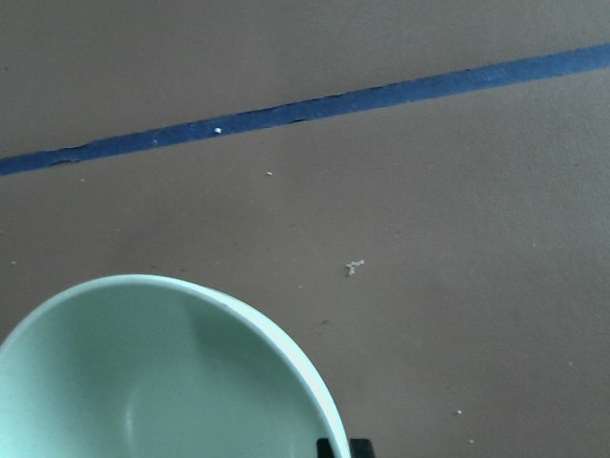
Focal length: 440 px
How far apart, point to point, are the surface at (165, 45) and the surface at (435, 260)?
17.7 centimeters
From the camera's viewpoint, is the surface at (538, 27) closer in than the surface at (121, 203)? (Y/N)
Y
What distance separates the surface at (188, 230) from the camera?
22.4 centimeters
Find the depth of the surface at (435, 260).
19.8 centimeters
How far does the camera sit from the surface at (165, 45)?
23.4 centimeters
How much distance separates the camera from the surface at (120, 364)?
19.2 centimeters
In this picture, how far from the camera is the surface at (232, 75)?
22.4 centimeters
